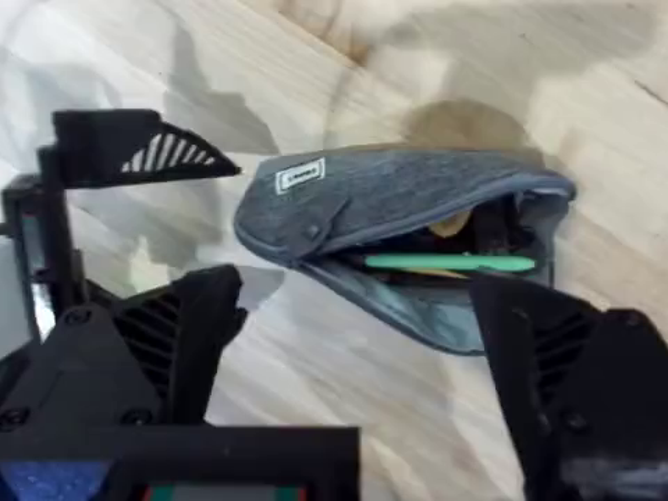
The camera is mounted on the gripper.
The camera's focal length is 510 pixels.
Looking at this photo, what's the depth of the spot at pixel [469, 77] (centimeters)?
Approx. 35.0 centimeters.
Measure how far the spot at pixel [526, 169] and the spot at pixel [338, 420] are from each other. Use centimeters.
Approx. 29.1 centimeters.
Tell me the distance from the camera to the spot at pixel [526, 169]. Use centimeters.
Approx. 30.5 centimeters.
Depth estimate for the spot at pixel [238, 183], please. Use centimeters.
Approx. 41.1 centimeters.
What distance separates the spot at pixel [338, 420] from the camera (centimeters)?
Approx. 47.5 centimeters.
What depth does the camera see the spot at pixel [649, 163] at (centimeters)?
Approx. 34.7 centimeters.
